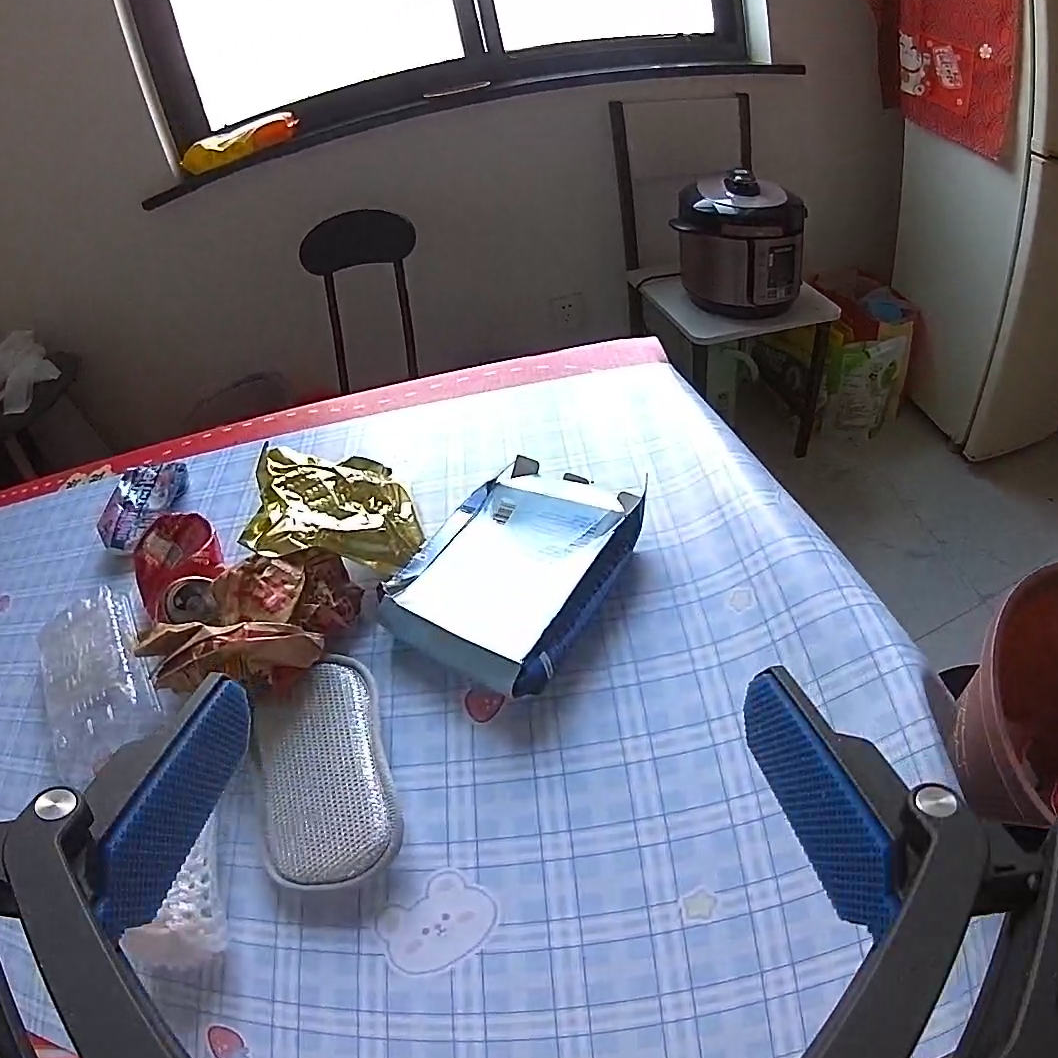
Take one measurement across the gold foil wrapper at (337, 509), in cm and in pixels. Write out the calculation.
True span ≈ 12.1 cm
Opposite edges: (260, 497), (419, 523)
Span in pixels = √((419 − 260)² + (523 − 497)²) = 161 px
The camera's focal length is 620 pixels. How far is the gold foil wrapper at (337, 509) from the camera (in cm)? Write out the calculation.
Distance = focal length × true span ÷ span in pixels = 620 × 12.1 ÷ 161 = 46.6 cm
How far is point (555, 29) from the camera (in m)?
1.144
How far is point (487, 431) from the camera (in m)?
0.554
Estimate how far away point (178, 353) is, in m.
1.322
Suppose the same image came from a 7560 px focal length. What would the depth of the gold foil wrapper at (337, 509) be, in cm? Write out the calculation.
Distance = focal length × true span ÷ span in pixels = 7560 × 12.1 ÷ 161 = 568.2 cm
